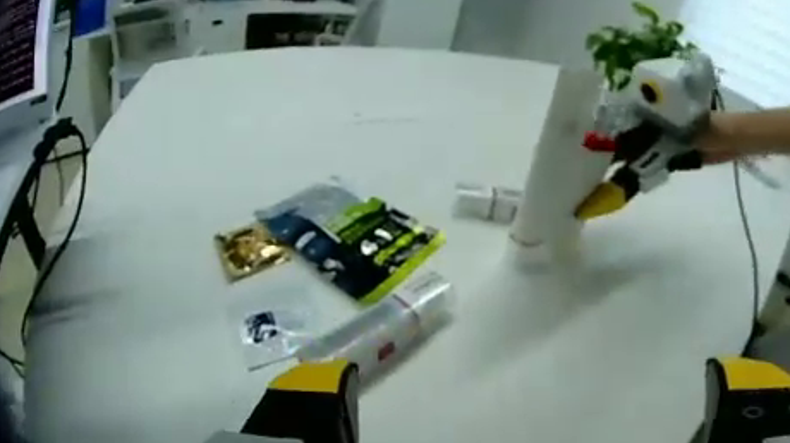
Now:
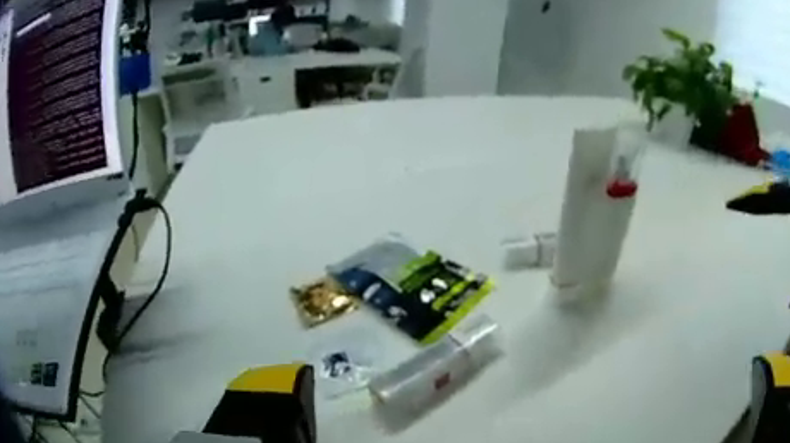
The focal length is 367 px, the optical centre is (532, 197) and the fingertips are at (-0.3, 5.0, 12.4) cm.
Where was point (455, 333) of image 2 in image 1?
[402, 293]
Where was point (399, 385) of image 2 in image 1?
[334, 354]
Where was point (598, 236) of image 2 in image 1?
[569, 192]
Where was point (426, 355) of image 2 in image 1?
[366, 318]
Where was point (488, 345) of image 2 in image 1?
[439, 309]
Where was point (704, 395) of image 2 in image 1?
[682, 374]
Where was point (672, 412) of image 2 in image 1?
[652, 391]
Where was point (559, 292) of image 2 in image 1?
[521, 251]
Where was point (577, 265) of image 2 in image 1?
[545, 222]
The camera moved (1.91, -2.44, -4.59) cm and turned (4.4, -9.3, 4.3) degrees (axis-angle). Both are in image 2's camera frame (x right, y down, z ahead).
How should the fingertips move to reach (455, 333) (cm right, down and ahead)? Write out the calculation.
Same point in image 1: (402, 293)
Lens distortion: too large to triangulate
Estimated depth ≈ 28.8 cm
Right of the camera ≈ -6.4 cm
Down from the camera ≈ 11.4 cm
Offset = (right, down, depth) − fingertips = (-6.4, 11.4, 28.8) − (-0.3, 5.0, 12.4) = (-6.1, 6.4, 16.4) cm
Between the fingers? no
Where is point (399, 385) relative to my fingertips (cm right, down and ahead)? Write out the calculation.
Same point in image 1: (334, 354)
Lens distortion: too large to triangulate
Estimated depth ≈ 23.0 cm
Right of the camera ≈ -9.7 cm
Down from the camera ≈ 13.7 cm
Offset = (right, down, depth) − fingertips = (-9.7, 13.7, 23.0) − (-0.3, 5.0, 12.4) = (-9.4, 8.7, 10.6) cm
Between the fingers? no
